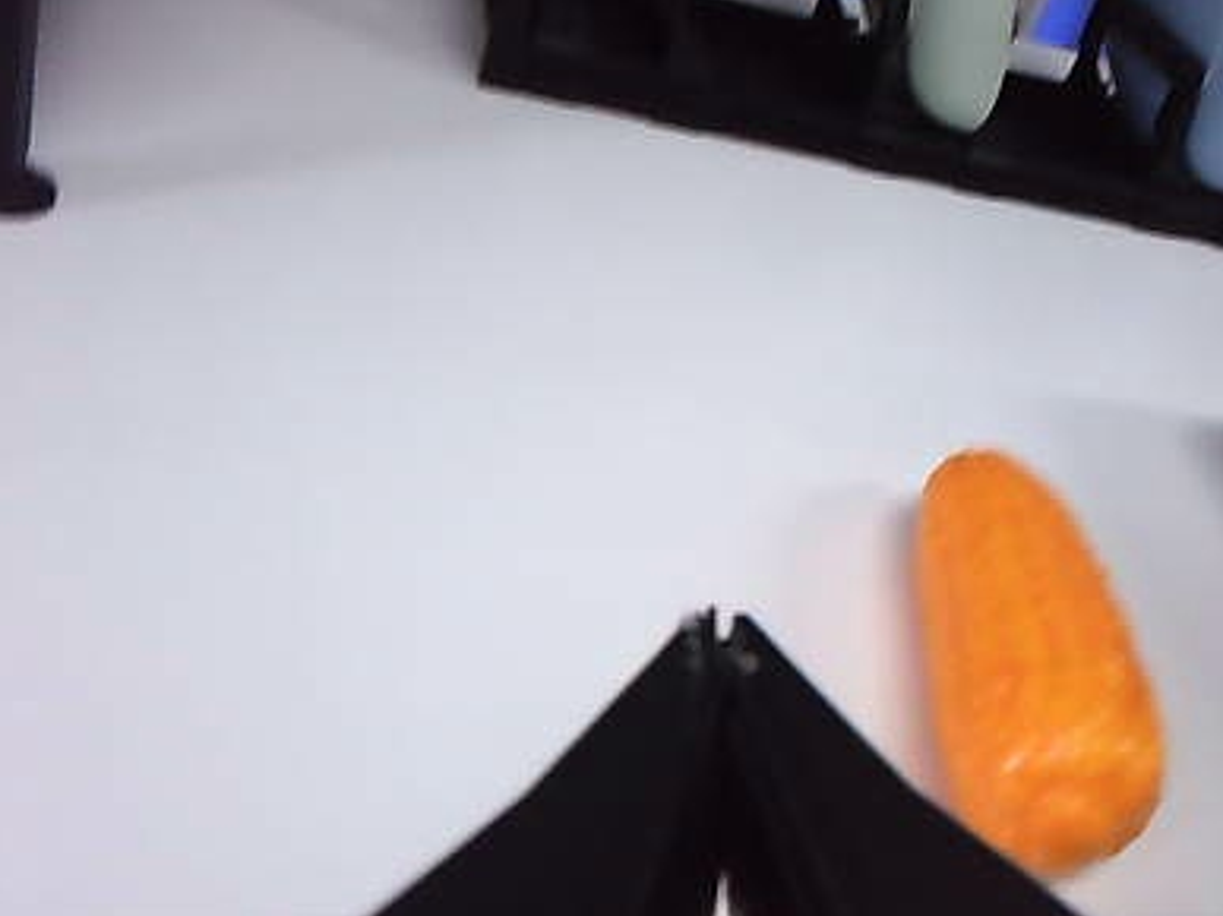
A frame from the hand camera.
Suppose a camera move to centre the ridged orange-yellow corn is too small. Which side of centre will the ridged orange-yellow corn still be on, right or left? right
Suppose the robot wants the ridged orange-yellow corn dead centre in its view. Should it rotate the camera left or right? right
